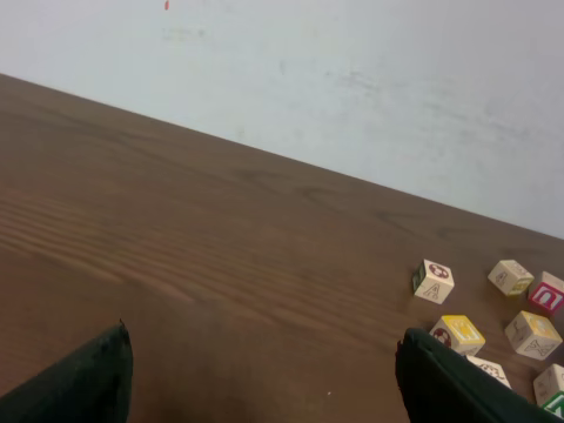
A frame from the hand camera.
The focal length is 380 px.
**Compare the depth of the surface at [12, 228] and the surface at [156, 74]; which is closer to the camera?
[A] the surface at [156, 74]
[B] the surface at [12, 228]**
[B]

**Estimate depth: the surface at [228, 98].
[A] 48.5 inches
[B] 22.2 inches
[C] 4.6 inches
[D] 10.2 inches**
[B]

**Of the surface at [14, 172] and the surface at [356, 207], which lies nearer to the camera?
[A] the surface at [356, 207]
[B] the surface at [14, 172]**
[B]

